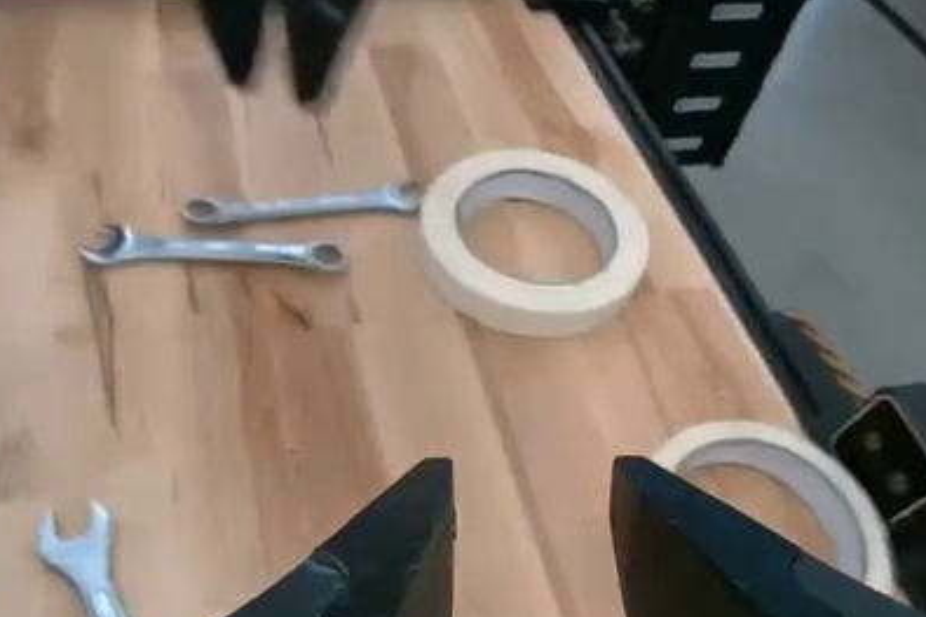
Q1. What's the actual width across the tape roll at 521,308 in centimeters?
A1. 11.0 cm.

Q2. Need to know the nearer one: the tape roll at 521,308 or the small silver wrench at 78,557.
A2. The small silver wrench.

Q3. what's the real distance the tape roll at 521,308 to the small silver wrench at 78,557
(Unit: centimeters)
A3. 20.0 cm.

